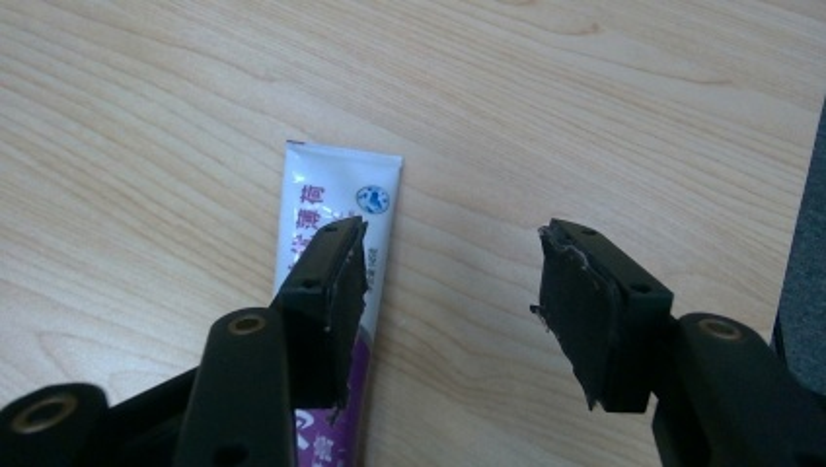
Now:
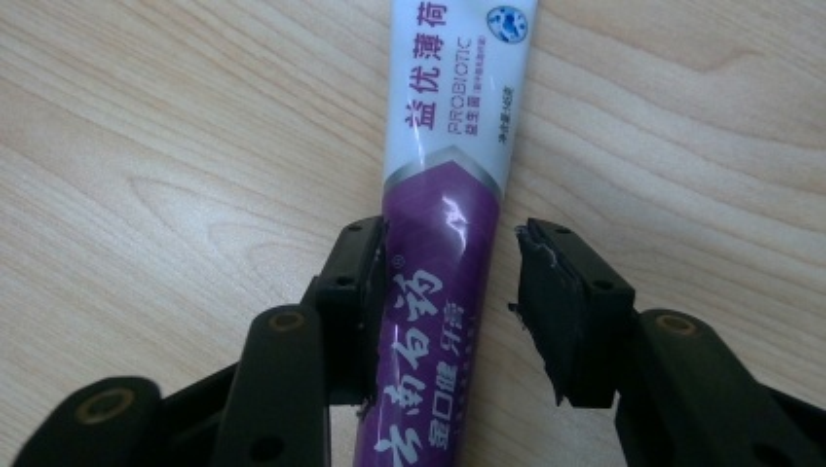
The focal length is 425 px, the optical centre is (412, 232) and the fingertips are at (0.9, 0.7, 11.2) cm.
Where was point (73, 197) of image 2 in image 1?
out of view
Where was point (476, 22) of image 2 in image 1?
[347, 199]
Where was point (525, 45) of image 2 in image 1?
[388, 214]
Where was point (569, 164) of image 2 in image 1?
[432, 304]
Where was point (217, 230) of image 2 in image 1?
[118, 378]
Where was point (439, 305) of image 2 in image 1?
[310, 439]
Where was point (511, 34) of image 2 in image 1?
[375, 206]
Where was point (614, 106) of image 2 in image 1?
[465, 256]
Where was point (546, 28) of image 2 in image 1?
[407, 198]
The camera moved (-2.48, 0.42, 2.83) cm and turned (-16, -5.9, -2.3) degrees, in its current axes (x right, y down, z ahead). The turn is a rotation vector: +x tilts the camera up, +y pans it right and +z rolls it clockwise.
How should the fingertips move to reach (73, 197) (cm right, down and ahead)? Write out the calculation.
Match in image 1: out of view, so can't triangulate
Depth by eye ~ 13.9 cm
Right of the camera = (x - centre x) * depth / focal length = (73 - 412) * 13.9 / 425 = -11.1 cm
Down from the camera = (y - centre y) * depth / focal length = (197 - 232) * 13.9 / 425 = -1.1 cm
Offset = (right, down, depth) - fingertips = (-11.1, -1.1, 13.9) - (0.9, 0.7, 11.2) = (-12.0, -1.8, 2.7) cm
Between the fingers? no
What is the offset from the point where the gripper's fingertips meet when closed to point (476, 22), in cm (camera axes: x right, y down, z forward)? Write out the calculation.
Match in image 1: (347, 199)
Lens distortion: small
Without the rotation = (347, 199) rotated by (16, 5.9, 2.3) degrees = (393, 73)
Parallax in x = 393 - 476 = -83 px
Pixels from centre = 393 - 412 = -19 px
Depth = (focal length * move right - pixels from centre * move ahead) / parallax = (425 * (-2.48) - (-19) * 2.83) / (-83) = (-1054 - (-53.77)) / (-83) = -1000.23 / (-83) = 12.1 cm
Right of the camera = (x - centre x) * depth / focal length = (476 - 412) * 12.1 / 425 = 1.8 cm
Down from the camera = (y - centre y) * depth / focal length = (22 - 232) * 12.1 / 425 = -6.0 cm
Offset = (right, down, depth) - fingertips = (1.8, -6.0, 12.1) - (0.9, 0.7, 11.2) = (0.9, -6.7, 0.9) cm
Between the fingers? no
